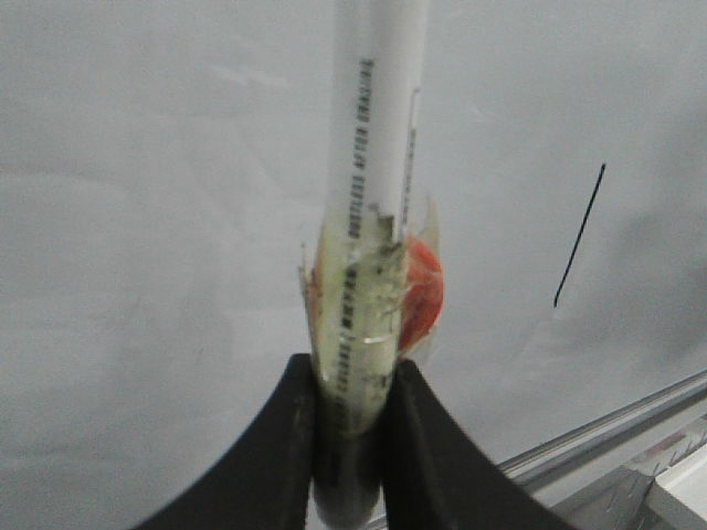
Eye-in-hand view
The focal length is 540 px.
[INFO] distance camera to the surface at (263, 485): 2.7 in
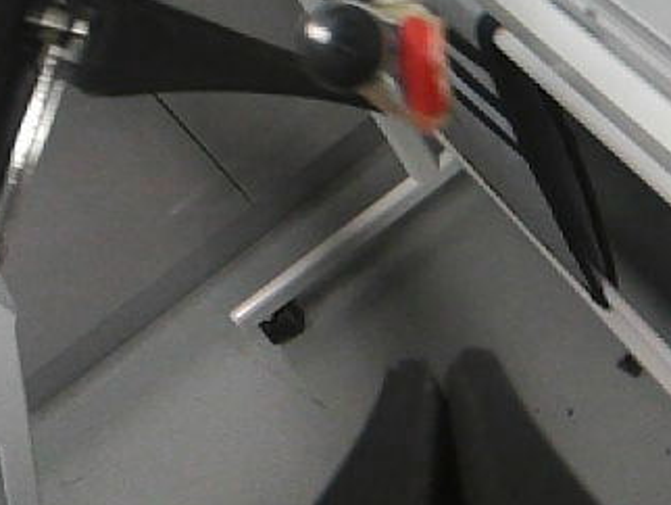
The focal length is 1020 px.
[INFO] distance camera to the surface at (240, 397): 51.6 in
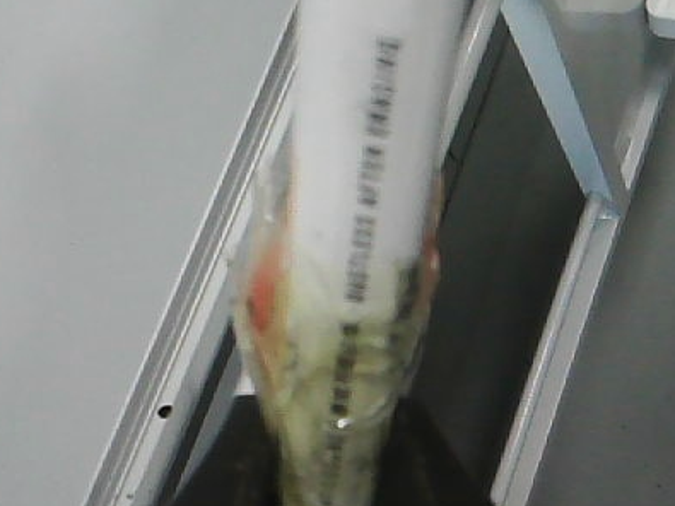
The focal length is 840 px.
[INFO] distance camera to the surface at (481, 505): 3.4 in
